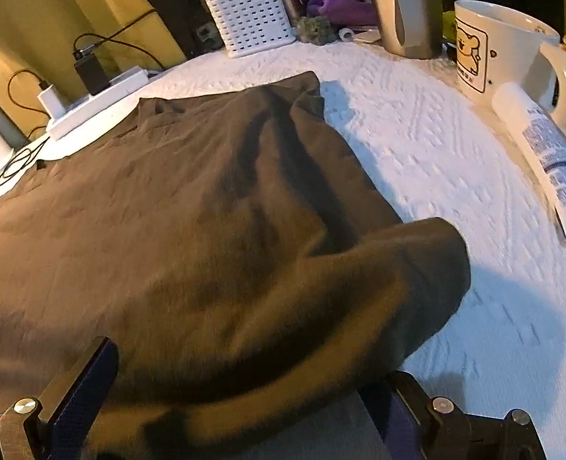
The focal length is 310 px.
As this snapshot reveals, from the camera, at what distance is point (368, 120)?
217mm

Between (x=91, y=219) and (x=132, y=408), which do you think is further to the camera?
(x=91, y=219)

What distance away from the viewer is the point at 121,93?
0.409 m

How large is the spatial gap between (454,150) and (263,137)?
0.128 m

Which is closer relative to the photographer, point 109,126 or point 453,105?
point 453,105

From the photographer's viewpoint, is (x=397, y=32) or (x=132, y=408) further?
(x=397, y=32)

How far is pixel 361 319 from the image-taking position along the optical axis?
95mm

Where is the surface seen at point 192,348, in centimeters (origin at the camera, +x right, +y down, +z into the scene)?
(-3.4, 4.6, 11.0)

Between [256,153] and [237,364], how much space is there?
124 mm

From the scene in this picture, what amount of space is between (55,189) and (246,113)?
20.2cm

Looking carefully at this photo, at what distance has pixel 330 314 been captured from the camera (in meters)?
0.100

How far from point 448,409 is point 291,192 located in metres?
0.117

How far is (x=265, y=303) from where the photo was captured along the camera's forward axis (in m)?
0.113

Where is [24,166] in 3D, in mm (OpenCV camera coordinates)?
(-403, -114, 364)

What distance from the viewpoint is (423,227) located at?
0.372 feet

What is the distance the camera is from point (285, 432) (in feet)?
0.331

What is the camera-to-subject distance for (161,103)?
0.957ft
